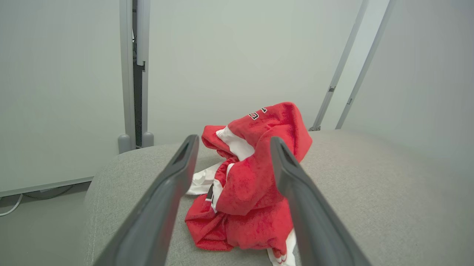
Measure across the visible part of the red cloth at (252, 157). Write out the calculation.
Actual size ~ 16.1 cm
Opposite edges: (235, 246), (263, 108)
Size in pixels = sqrt((263 - 235)**2 + (246 - 108)**2) = 141 px
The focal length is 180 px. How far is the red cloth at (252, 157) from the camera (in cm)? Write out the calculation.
Depth = focal length * actual size / size in pixels = 180 * 16.1 / 141 = 20.6 cm
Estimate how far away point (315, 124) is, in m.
1.252
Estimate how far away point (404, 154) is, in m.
0.600
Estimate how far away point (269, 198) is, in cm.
19.1
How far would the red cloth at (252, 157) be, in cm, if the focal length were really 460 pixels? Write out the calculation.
Depth = focal length * actual size / size in pixels = 460 * 16.1 / 141 = 52.5 cm
